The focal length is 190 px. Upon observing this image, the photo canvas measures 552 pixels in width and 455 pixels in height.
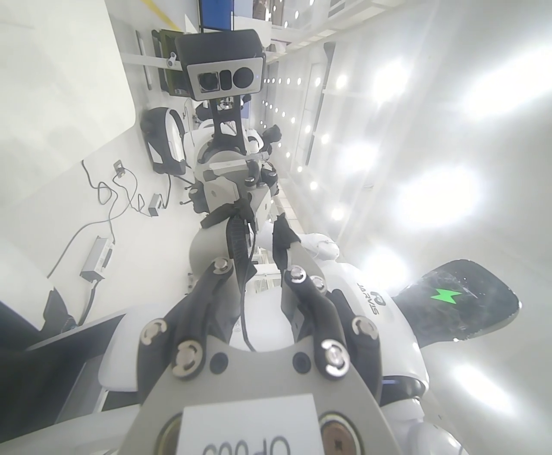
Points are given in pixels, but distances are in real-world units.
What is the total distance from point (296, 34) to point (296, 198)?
470.6 cm

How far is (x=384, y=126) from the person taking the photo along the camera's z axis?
3.896 meters

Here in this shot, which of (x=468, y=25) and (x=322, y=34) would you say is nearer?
(x=468, y=25)

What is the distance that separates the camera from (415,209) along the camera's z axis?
11.390ft

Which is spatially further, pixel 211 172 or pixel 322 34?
pixel 322 34

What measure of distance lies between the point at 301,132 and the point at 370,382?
7112mm

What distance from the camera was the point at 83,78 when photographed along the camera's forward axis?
1.119 feet

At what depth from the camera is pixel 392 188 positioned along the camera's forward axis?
3.842m

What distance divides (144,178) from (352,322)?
236.4 cm

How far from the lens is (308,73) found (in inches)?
232.59

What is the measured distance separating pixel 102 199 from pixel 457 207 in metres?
4.351

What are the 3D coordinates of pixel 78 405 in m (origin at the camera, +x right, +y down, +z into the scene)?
(-0.456, 0.438, 0.470)

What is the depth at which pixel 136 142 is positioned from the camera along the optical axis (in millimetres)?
1857

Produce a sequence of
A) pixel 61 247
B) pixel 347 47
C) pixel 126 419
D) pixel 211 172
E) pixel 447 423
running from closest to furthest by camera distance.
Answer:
pixel 211 172, pixel 126 419, pixel 61 247, pixel 447 423, pixel 347 47

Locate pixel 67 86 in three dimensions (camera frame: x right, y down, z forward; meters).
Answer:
(-0.314, -0.221, 0.304)

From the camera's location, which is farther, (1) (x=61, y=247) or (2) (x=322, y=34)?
(2) (x=322, y=34)

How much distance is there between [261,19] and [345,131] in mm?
3714

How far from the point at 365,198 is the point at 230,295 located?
16.260 feet

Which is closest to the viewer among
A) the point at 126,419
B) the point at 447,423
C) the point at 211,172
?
the point at 211,172

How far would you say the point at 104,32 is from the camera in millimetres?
398

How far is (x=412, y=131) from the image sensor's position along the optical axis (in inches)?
135.09

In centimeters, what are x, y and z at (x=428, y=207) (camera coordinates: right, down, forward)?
(277.2, -31.0, 326.6)

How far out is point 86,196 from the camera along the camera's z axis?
4.015 ft
